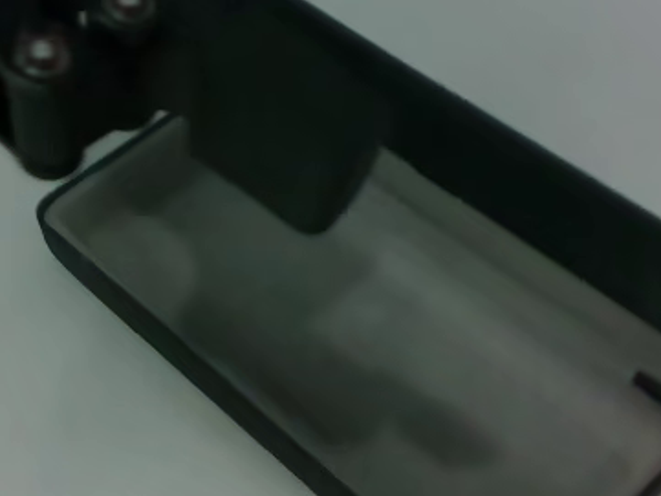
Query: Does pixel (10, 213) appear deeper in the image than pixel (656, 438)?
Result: Yes
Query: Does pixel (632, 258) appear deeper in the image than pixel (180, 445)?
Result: No
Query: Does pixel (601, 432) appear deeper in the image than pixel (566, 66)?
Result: No
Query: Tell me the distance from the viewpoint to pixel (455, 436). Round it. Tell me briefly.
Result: The depth is 26cm.
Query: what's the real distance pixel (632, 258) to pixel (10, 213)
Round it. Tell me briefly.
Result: approx 17cm
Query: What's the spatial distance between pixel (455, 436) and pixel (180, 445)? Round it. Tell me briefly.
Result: Roughly 6cm in a straight line.
